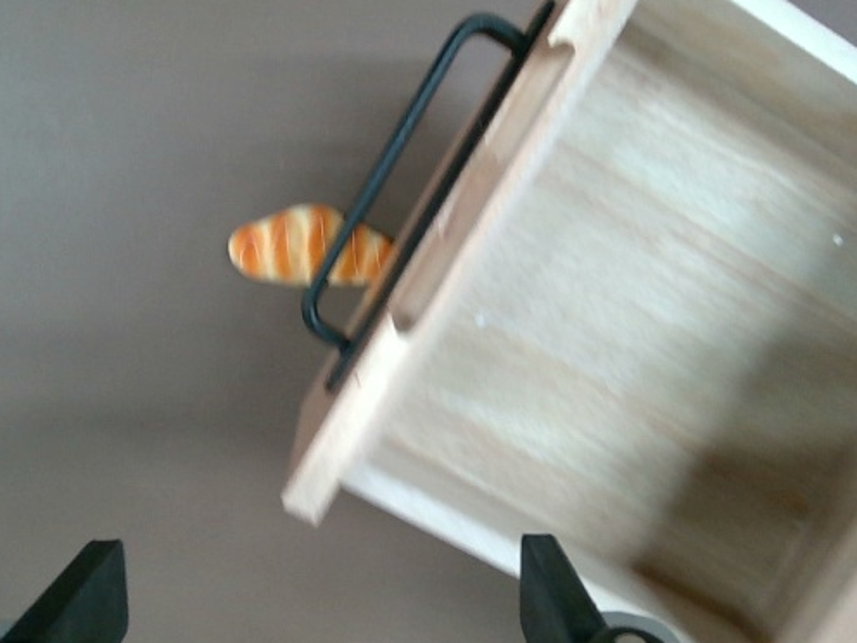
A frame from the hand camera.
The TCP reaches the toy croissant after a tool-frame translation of 5.4 cm left, 3.3 cm up and 37.4 cm forward.
